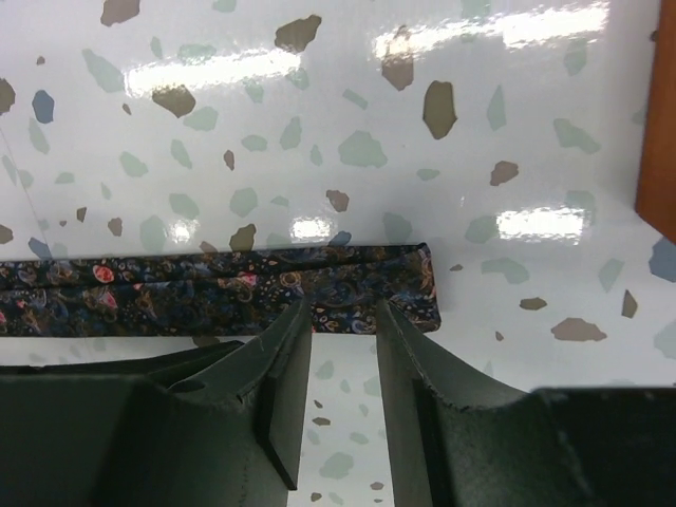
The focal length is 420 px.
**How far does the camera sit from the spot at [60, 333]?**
24.3cm

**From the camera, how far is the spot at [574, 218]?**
15.8cm

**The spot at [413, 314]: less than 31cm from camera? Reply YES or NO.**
YES

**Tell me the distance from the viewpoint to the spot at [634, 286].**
16.3cm

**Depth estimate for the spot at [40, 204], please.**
21.9cm

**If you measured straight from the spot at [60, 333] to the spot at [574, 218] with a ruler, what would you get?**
27.6cm

